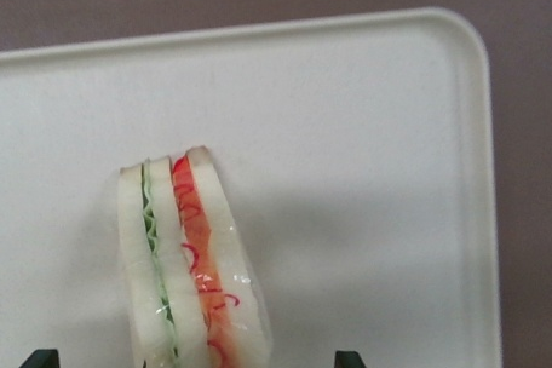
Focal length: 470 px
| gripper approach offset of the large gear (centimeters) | Not found. |
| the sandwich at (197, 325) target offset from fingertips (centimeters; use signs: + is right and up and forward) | -0.2, 0.7, 1.3 |
